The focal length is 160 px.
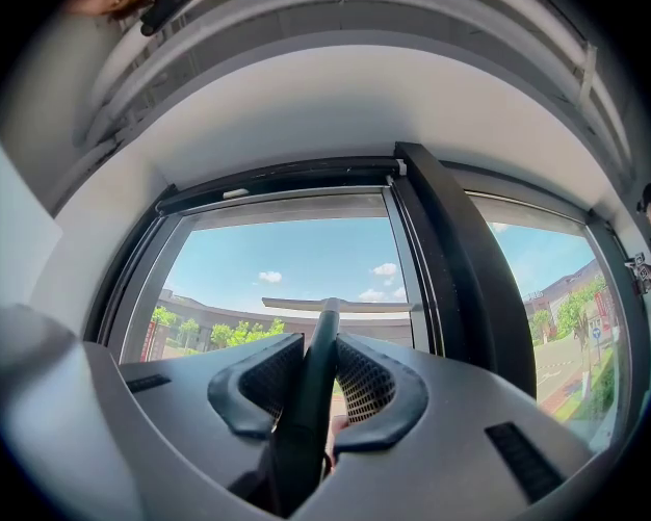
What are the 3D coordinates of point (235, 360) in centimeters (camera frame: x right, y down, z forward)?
(-4.1, 4.7, 5.9)

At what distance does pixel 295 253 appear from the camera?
0.338 meters

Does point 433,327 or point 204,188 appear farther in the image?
point 204,188

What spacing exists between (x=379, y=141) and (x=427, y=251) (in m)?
0.362

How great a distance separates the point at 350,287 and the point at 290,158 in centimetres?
42.7

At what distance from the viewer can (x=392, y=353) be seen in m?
0.074

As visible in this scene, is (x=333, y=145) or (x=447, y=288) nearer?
(x=447, y=288)

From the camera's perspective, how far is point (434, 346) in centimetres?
16.2

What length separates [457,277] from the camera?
0.176 metres

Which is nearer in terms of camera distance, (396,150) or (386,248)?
(386,248)

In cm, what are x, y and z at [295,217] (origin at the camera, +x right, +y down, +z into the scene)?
(-7.7, -11.2, 39.7)

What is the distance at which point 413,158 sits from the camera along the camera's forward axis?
0.302m

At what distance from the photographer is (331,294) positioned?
0.282 meters

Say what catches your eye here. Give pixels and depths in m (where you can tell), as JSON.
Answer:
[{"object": "handle", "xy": [308, 397], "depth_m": 0.069}, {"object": "blade", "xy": [333, 305]}]

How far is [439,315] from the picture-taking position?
0.168 meters

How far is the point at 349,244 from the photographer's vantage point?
0.334 metres

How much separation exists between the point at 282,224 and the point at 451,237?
361 mm

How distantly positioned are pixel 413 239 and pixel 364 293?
0.411ft
